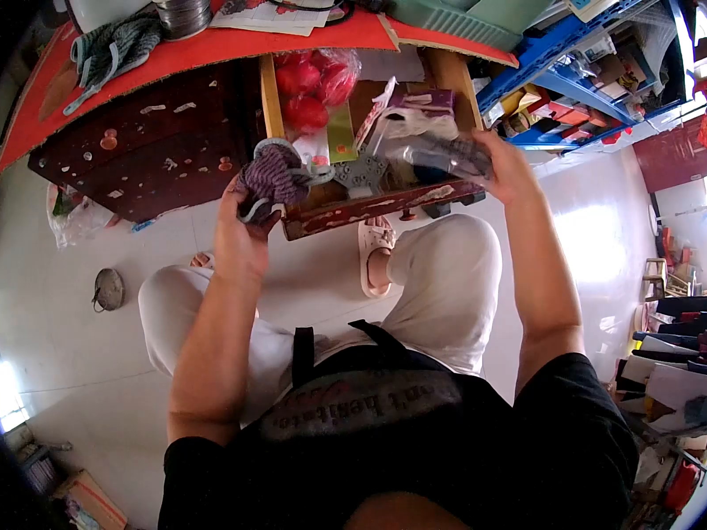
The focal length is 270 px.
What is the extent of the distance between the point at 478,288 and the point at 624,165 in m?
2.444

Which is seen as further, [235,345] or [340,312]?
[340,312]

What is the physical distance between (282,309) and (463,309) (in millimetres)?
500

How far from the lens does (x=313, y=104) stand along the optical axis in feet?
1.038

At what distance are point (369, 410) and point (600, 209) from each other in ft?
6.226

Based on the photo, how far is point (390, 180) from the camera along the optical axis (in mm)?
443

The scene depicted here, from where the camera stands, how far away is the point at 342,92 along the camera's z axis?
31.6 centimetres

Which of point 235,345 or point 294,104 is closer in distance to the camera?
point 235,345

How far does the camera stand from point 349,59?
30.0 cm

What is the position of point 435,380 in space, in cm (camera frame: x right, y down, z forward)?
(7.9, 11.5, 24.1)

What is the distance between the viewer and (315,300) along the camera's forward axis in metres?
0.758

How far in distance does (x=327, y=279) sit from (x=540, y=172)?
1295mm

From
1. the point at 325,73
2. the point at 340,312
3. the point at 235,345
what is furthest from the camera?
the point at 340,312

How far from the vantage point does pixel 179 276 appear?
320 millimetres

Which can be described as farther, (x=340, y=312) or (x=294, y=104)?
(x=340, y=312)

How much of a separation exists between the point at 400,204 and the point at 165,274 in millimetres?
344

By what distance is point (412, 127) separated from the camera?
30.2 centimetres

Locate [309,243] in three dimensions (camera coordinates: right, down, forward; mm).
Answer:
(-123, -59, 758)

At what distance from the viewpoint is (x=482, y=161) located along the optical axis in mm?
295

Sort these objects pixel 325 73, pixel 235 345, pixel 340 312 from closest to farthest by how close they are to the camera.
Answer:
pixel 235 345 → pixel 325 73 → pixel 340 312

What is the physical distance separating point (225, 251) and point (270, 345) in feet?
0.526

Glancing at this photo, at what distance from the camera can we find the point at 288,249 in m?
0.744

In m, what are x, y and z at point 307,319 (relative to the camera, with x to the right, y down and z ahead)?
(-0.129, 0.152, 0.740)
